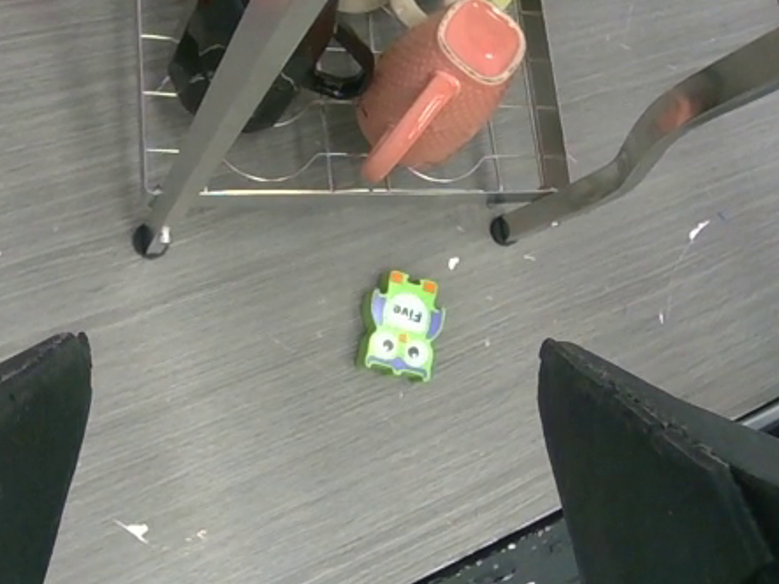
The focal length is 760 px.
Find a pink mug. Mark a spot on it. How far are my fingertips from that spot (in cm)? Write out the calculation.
Where the fingertips would meet: pixel (312, 346), depth: about 14.9 cm
Pink mug: pixel (447, 65), depth: about 41.8 cm
Ahead = object depth - fingertip depth = 41.8 - 14.9 = 26.9 cm
Right of the fingertips: about 7.0 cm
Down from the fingertips: about -12.2 cm
Straight-line distance = sqrt(ahead^2 + right^2 + down^2) = sqrt(26.9^2 + 7.0^2 + (-12.2)^2) = 30.4 cm
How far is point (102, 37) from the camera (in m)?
0.52
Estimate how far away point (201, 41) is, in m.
0.41
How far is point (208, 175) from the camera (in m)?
0.34
